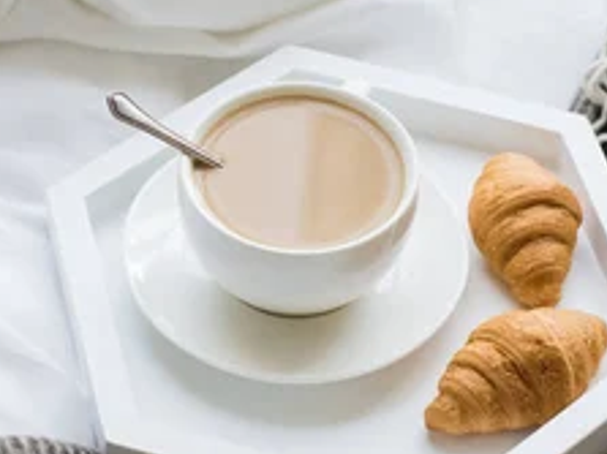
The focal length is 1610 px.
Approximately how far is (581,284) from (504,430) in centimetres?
10

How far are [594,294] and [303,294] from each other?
154mm

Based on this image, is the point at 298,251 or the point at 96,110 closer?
the point at 298,251

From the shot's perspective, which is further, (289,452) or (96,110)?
(96,110)

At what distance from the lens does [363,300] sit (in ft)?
2.47

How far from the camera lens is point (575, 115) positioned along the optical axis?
0.82 metres

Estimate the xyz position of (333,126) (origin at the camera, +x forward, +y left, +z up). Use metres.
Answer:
(0.75, -0.01, 0.05)

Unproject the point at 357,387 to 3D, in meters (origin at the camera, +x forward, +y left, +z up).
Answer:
(0.72, -0.02, -0.07)

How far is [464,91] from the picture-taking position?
2.71 feet

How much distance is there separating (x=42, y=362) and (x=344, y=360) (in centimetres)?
14

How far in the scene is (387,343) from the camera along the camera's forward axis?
73cm

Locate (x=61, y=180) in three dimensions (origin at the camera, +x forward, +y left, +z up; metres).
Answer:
(0.80, 0.12, 0.02)

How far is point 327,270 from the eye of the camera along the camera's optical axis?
690 mm

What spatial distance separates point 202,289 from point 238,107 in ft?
0.29

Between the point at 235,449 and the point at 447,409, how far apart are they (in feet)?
0.31

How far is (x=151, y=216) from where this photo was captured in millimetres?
781

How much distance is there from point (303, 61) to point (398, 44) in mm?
62

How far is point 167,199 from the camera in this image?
790mm

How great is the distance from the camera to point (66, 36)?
0.85 meters

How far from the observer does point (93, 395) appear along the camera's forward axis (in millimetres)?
699
